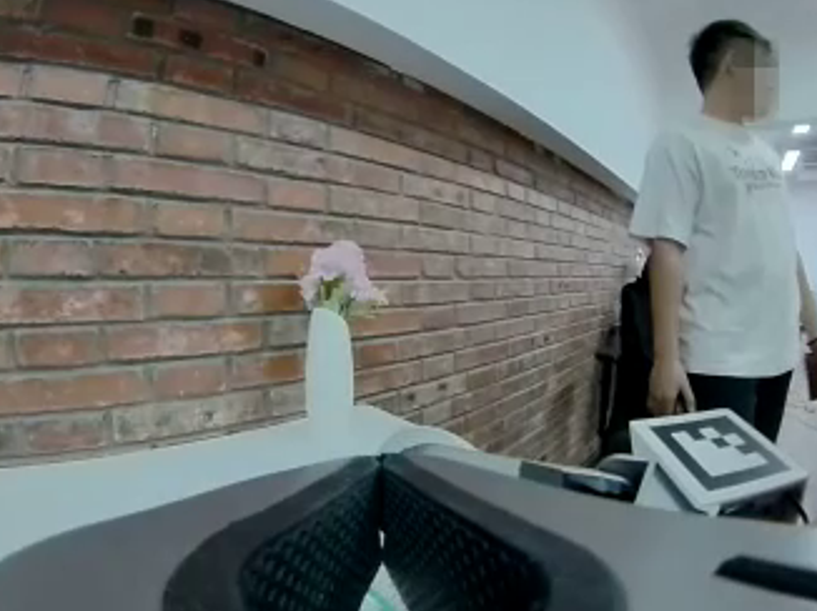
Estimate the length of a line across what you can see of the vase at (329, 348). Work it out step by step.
True size ≈ 17.1 cm
Edges: (329, 309), (329, 421)
Apparent size = 421 - 309 = 112 px
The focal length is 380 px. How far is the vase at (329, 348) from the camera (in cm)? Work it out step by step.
Depth = focal length * true size / apparent size = 380 * 17.1 / 112 = 58.0 cm
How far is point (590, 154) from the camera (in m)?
1.124
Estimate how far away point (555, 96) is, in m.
0.957
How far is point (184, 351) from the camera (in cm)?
50.3
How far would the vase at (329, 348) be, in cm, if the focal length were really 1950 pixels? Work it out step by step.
Depth = focal length * true size / apparent size = 1950 * 17.1 / 112 = 297.7 cm
